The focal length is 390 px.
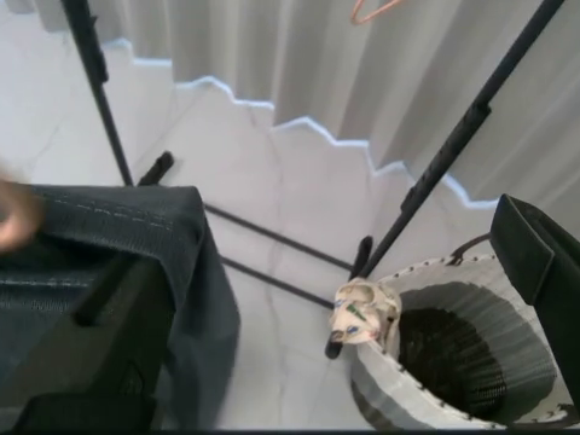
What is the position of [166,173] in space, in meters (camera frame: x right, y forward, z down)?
(-0.400, 1.306, -0.144)

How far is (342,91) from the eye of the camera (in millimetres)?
1315

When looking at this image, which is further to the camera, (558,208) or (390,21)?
(558,208)

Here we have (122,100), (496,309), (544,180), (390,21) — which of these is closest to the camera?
(496,309)

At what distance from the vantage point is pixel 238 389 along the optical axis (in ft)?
3.26

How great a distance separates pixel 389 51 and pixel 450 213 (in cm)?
61.2

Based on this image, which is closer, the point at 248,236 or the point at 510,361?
the point at 510,361

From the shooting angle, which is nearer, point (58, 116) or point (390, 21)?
point (390, 21)

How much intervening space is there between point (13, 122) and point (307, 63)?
3.179ft

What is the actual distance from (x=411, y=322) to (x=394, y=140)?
0.61m

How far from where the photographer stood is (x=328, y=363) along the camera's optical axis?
1053mm

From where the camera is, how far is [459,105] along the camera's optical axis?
1150mm

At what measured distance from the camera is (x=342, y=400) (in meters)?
1.01

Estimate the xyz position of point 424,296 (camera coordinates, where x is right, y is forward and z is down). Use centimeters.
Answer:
(33.0, 93.1, 19.3)

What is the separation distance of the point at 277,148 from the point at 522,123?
807 mm

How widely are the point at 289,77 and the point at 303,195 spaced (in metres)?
0.41

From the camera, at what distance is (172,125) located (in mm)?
1418

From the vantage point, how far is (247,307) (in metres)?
1.10

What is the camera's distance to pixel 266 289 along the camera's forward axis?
1140 millimetres

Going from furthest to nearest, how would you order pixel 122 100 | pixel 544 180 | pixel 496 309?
pixel 122 100 → pixel 544 180 → pixel 496 309

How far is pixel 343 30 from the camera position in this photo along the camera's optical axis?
3.819ft

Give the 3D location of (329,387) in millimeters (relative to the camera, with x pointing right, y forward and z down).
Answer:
(105, 1023, 448)

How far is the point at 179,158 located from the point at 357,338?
0.93 meters
